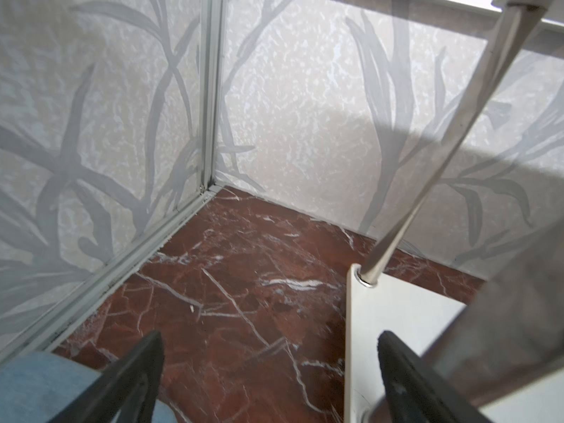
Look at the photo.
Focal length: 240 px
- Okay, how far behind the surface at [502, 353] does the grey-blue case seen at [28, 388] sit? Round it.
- 7 cm
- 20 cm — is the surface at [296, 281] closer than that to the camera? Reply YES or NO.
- NO
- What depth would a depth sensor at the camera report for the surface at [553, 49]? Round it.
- 35 cm
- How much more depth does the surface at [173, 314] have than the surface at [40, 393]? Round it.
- 11 cm
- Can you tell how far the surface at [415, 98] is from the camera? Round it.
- 42 cm
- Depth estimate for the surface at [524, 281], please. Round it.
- 10 cm
